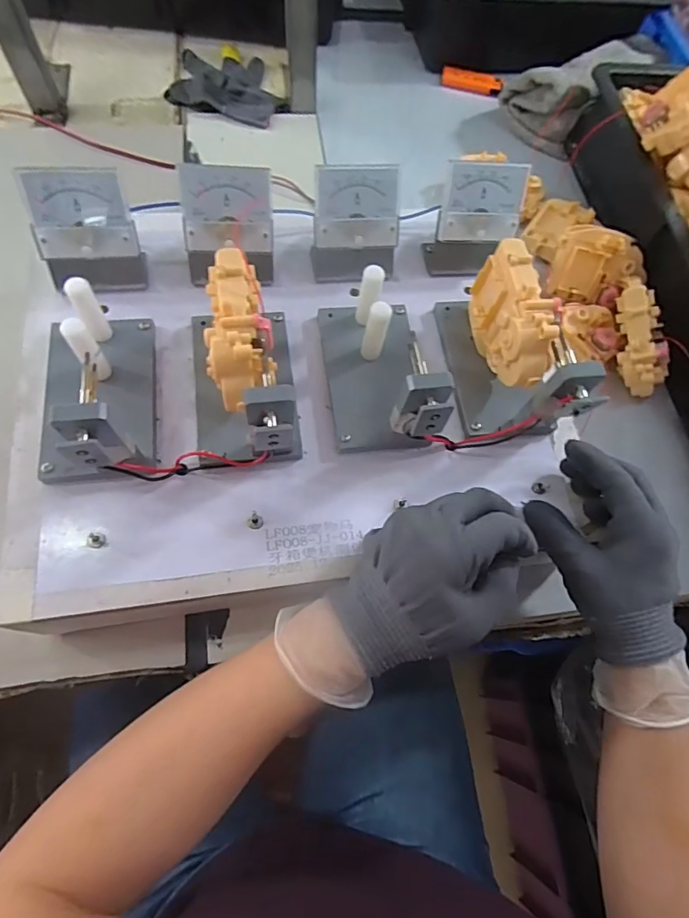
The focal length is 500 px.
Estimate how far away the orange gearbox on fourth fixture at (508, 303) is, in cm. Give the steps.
Opposite edges: (513, 238), (513, 386)
Real span ~ 10.5 cm
Apparent span = 386 - 238 = 148 px
Depth = focal length * real span / apparent span = 500 * 10.5 / 148 = 35.5 cm
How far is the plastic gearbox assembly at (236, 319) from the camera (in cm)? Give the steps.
Opposite edges: (222, 247), (243, 411)
Real span ~ 10.0 cm
Apparent span = sqrt((243 - 222)**2 + (411 - 247)**2) = 165 px
Depth = focal length * real span / apparent span = 500 * 10.0 / 165 = 30.3 cm
